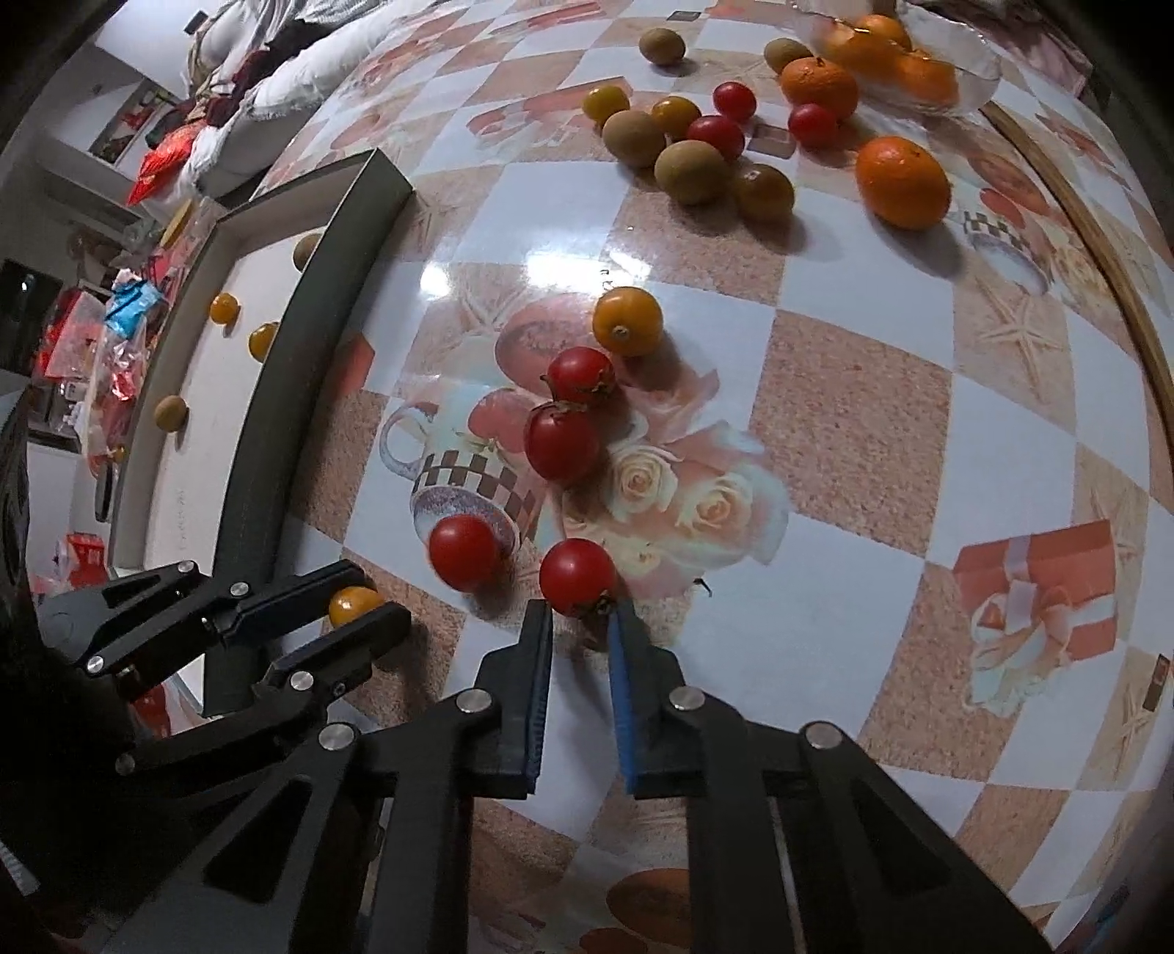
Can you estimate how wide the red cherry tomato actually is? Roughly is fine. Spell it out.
Two centimetres

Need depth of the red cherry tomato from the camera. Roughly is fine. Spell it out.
Twelve centimetres

